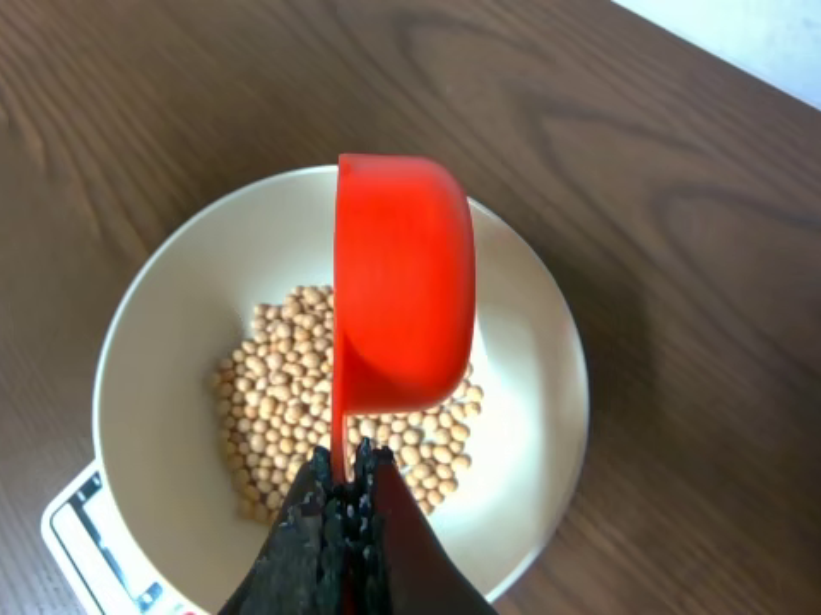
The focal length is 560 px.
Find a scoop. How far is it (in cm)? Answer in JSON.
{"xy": [402, 233], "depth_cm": 9.8}
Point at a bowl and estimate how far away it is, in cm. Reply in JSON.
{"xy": [252, 248], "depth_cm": 24.1}
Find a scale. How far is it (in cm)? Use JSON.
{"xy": [110, 574], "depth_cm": 25.5}
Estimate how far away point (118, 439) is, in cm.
19.7
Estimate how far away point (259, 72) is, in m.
0.380
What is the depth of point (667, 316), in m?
0.281
